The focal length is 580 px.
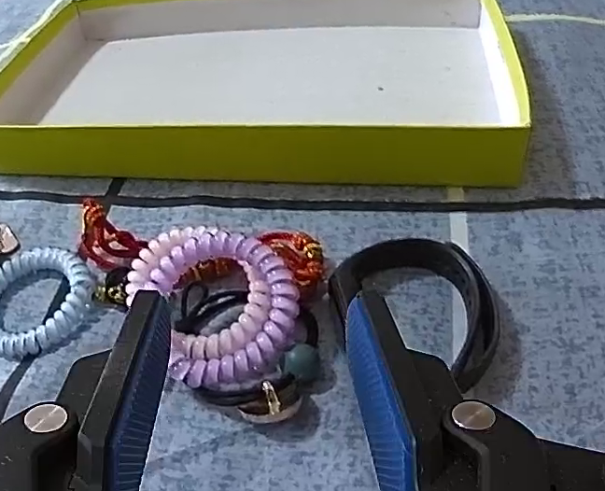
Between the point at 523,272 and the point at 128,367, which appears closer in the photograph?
the point at 128,367

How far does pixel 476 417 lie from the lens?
8.3 centimetres

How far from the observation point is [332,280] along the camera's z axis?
201 millimetres

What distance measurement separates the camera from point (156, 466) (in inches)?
6.68

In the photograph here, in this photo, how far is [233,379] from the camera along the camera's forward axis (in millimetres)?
181

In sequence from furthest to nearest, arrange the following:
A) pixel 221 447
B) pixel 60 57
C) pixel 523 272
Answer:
pixel 60 57, pixel 523 272, pixel 221 447

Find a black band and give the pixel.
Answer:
(431, 300)

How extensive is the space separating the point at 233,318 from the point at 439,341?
0.073m

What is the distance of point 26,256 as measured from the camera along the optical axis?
8.90 inches

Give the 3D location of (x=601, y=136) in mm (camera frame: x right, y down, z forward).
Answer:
(147, -48, 251)

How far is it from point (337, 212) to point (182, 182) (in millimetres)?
74

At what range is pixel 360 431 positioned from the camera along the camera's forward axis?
173 mm

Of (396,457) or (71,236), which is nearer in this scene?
(396,457)

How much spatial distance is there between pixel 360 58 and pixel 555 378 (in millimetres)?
210

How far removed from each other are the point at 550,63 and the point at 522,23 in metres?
0.047

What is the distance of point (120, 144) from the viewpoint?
24.4 centimetres

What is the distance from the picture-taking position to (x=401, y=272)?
8.44 inches

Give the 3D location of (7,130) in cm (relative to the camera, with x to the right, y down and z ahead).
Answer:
(-14.2, -5.3, 24.7)
